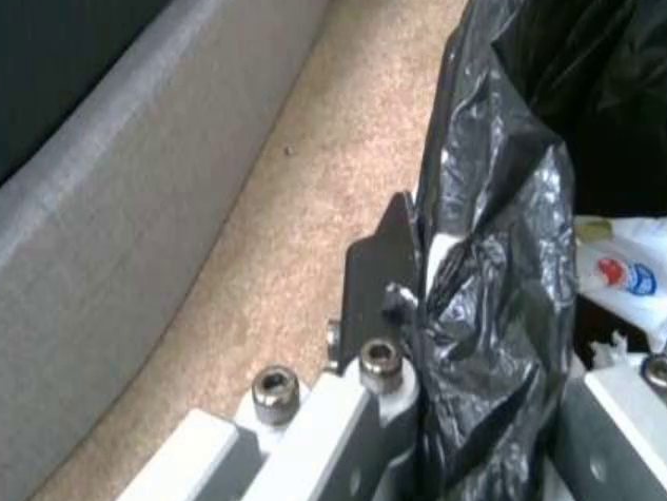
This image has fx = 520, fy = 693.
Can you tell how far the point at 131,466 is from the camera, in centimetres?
Maybe 43.5 cm.
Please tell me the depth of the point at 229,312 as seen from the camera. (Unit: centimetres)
Estimated at 49.5 cm.
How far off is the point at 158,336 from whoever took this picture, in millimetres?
Approximately 493 mm.
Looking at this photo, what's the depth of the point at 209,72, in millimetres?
That's 477 mm.
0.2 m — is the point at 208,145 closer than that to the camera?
No
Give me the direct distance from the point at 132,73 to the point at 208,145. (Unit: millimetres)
About 98 mm.
